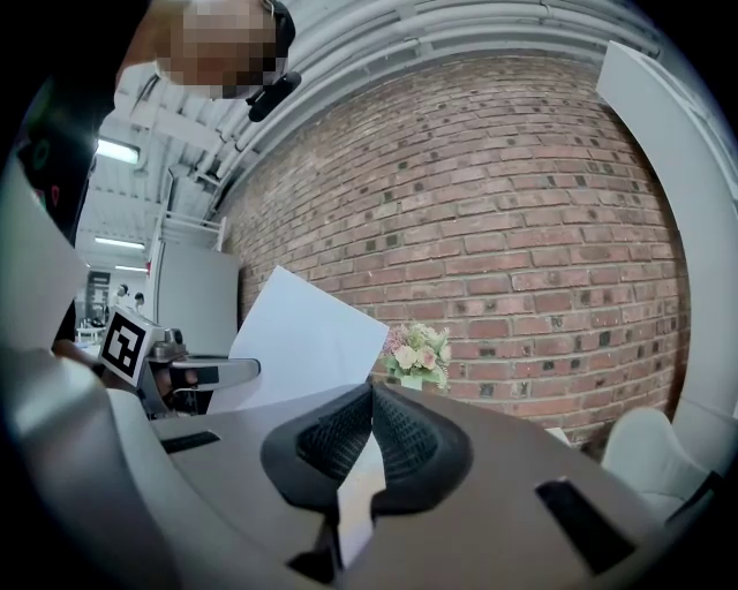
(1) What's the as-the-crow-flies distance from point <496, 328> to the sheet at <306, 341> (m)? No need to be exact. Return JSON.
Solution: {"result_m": 0.47}
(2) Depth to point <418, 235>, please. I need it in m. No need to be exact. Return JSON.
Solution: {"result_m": 0.53}
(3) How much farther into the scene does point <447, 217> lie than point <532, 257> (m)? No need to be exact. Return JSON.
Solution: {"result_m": 0.12}
